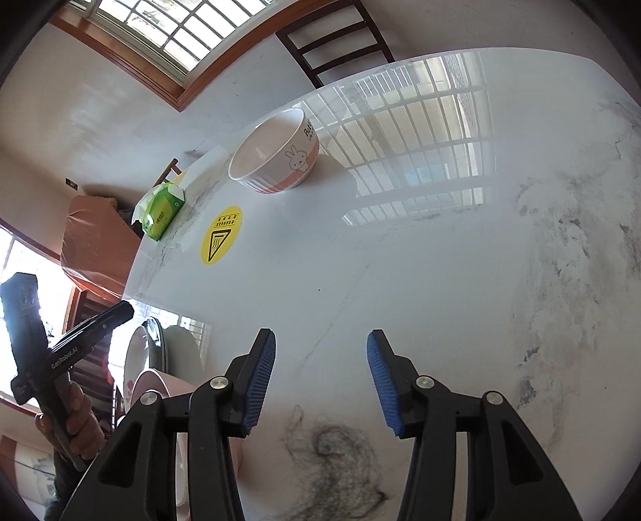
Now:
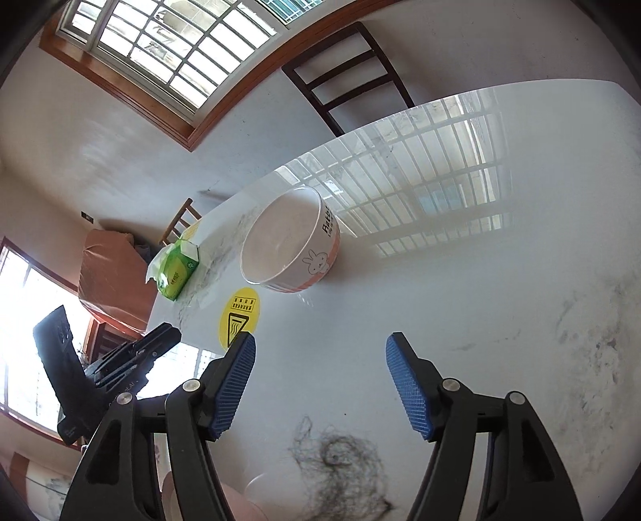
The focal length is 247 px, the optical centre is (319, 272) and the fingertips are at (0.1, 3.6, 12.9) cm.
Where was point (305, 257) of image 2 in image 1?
[287, 151]
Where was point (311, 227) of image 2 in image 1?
[294, 129]
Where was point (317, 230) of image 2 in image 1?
[299, 132]
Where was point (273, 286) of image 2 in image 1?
[257, 180]
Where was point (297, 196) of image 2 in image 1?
[283, 117]
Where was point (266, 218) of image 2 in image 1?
[255, 137]
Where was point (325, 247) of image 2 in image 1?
[305, 147]
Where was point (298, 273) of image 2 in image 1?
[280, 166]
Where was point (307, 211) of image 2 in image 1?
[291, 130]
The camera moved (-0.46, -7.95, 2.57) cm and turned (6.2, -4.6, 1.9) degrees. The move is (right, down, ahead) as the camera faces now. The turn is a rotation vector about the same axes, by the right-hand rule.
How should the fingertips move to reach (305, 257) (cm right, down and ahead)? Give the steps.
Match in image 1: (287, 151)
Lens distortion: too large to triangulate
Depth by eye ≈ 20.4 cm
Right of the camera = (x - centre x) · depth / focal length = (305 - 319) · 20.4 / 247 = -1.2 cm
Down from the camera = (y - centre y) · depth / focal length = (257 - 272) · 20.4 / 247 = -1.2 cm
Offset = (right, down, depth) - fingertips = (-1.2, -1.2, 20.4) - (0.1, 3.6, 12.9) = (-1.3, -4.8, 7.5) cm
Is that point where the fingertips would close? no
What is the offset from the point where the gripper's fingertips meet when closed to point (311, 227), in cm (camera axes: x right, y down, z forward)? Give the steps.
Match in image 1: (294, 129)
Lens distortion: too large to triangulate
Depth by eye ≈ 27.6 cm
Right of the camera = (x - centre x) · depth / focal length = (311 - 319) · 27.6 / 247 = -0.9 cm
Down from the camera = (y - centre y) · depth / focal length = (227 - 272) · 27.6 / 247 = -5.0 cm
Offset = (right, down, depth) - fingertips = (-0.9, -5.0, 27.6) - (0.1, 3.6, 12.9) = (-1.0, -8.6, 14.7) cm
Is that point where the fingertips would close? no
